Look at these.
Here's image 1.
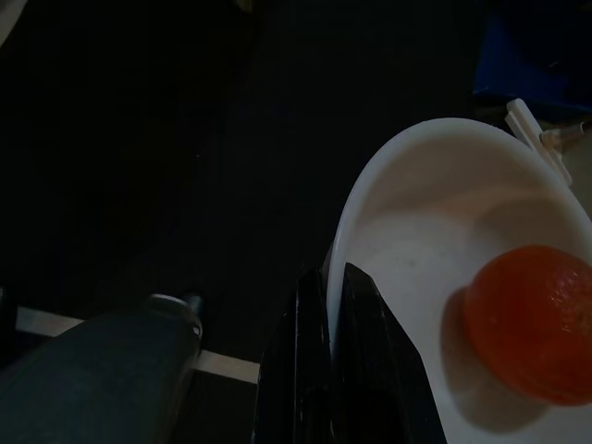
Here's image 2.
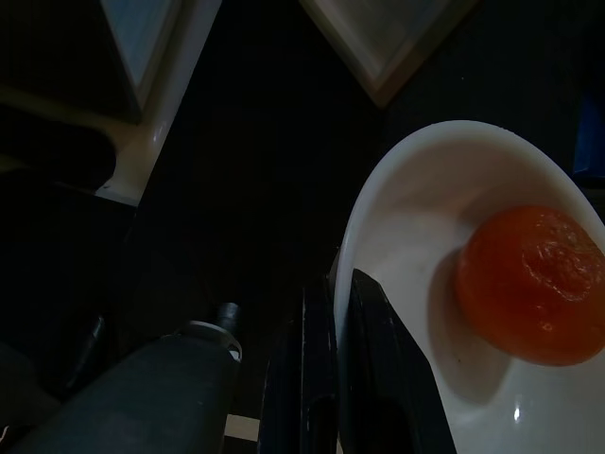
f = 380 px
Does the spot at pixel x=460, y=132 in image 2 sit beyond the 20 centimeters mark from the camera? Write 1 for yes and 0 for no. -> 0
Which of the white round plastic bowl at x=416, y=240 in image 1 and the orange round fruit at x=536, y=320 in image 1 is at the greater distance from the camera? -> The white round plastic bowl is farther.
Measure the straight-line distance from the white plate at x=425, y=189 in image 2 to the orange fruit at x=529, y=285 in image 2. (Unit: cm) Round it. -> Around 5 centimeters.
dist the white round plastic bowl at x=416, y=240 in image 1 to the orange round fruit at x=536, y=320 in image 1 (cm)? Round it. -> Approximately 5 centimeters.
